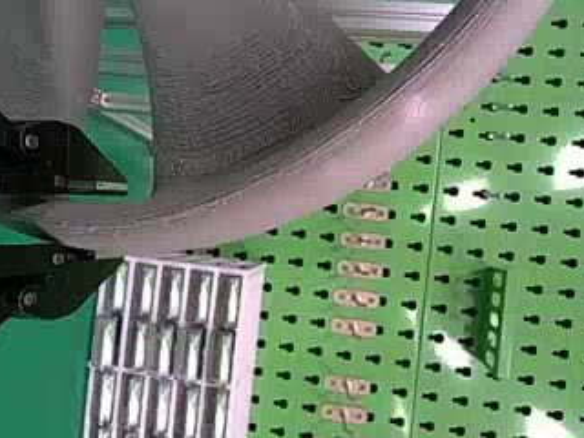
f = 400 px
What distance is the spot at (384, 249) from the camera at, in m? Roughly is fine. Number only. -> 0.63
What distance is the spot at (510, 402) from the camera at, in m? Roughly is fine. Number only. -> 0.60
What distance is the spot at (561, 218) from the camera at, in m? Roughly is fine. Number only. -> 0.67
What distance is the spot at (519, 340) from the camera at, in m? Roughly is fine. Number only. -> 0.60
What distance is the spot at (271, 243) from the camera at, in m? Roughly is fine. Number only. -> 0.65
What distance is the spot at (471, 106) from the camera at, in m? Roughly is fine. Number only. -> 0.69
